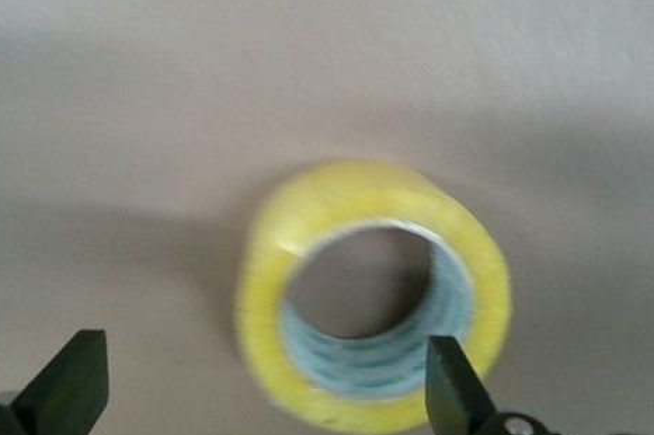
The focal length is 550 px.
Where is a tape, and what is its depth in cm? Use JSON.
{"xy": [361, 387], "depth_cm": 23.7}
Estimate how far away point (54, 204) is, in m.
0.247
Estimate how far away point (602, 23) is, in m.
0.244
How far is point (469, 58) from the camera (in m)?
0.244
